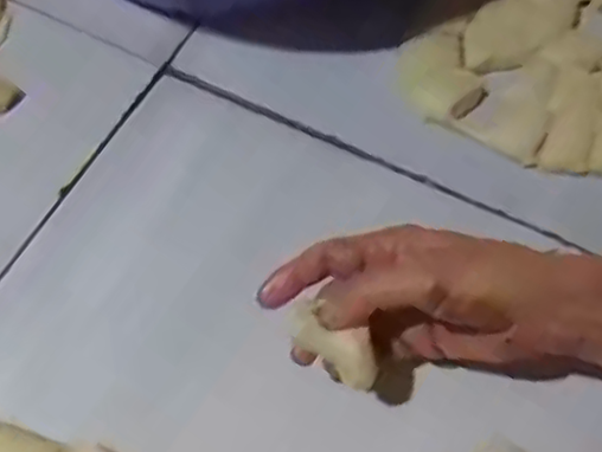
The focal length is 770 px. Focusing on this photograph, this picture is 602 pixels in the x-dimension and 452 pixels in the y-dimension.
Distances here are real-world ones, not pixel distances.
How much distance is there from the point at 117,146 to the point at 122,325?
132 mm

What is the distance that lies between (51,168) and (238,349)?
18.7 centimetres

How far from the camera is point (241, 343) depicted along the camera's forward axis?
57.6 cm

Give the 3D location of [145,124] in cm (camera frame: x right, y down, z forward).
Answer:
(-11.2, -7.3, 55.9)

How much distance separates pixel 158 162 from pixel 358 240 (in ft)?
0.69

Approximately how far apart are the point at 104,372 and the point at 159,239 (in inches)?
4.11

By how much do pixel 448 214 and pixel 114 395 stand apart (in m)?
0.27

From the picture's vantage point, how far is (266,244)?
1.861ft

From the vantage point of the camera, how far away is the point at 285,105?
1.777 feet

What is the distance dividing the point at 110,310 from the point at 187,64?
18.9 centimetres

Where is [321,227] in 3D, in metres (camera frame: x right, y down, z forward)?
(0.015, 0.001, 0.555)

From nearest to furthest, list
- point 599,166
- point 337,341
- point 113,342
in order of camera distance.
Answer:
point 337,341
point 599,166
point 113,342

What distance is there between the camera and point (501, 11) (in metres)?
0.57

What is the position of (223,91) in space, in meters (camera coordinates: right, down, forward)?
(-0.055, -0.095, 0.547)

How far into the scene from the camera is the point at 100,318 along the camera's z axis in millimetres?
572

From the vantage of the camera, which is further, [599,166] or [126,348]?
[126,348]

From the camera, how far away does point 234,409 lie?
57.0cm

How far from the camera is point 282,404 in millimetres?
568

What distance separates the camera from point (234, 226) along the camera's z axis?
1.869 feet

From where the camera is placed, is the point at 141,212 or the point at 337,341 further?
the point at 141,212

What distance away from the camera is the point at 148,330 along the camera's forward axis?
0.57 meters

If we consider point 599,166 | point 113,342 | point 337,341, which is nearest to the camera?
point 337,341

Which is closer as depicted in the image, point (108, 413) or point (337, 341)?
point (337, 341)
